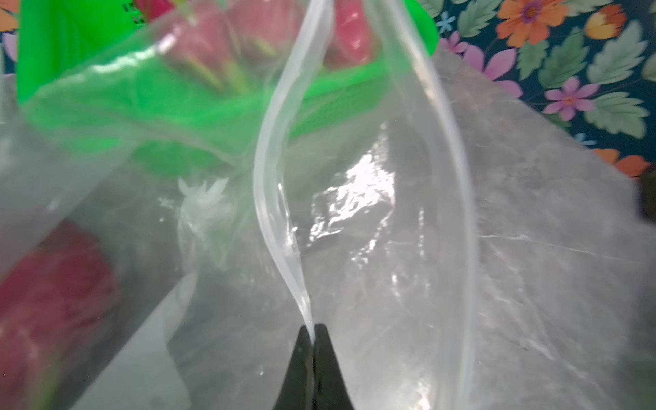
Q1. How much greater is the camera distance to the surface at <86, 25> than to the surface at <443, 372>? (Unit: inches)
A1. ~1.8 inches

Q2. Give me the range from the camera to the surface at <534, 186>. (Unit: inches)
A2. ~12.0 inches

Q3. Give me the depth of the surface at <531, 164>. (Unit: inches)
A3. ~12.6 inches

